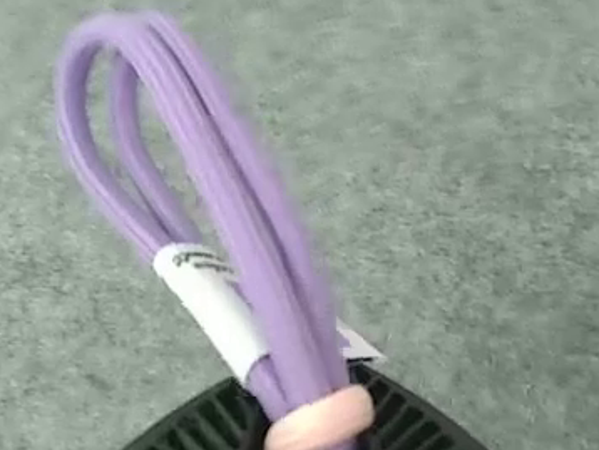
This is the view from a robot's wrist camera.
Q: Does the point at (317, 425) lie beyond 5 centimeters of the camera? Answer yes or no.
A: yes
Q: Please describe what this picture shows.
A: A bundled purple cord with a white label is held by a pinkish band above a black slatted object, against a grey-green surface.
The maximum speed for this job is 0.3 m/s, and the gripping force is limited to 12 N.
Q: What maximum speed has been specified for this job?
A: The specified maximum speed is 0.3 m/s.
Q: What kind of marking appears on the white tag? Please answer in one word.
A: Text
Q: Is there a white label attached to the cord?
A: Yes, a white label is attached to the cord.
